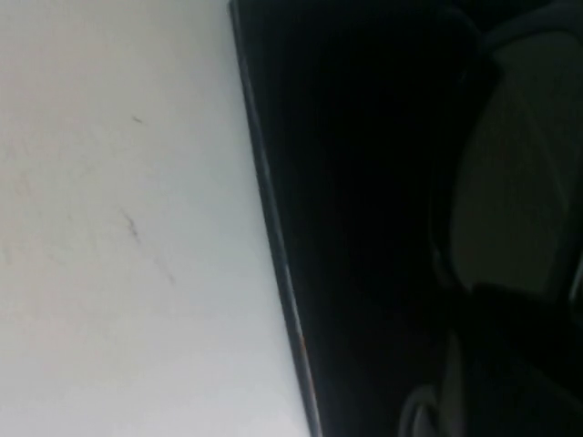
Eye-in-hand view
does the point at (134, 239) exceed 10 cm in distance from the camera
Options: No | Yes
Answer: Yes
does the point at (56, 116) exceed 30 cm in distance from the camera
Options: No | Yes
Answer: No
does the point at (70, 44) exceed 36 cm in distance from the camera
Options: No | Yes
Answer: No
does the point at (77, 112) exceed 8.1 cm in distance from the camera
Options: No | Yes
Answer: Yes
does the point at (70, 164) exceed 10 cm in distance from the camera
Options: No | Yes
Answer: Yes
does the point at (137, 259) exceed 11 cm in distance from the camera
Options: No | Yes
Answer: Yes
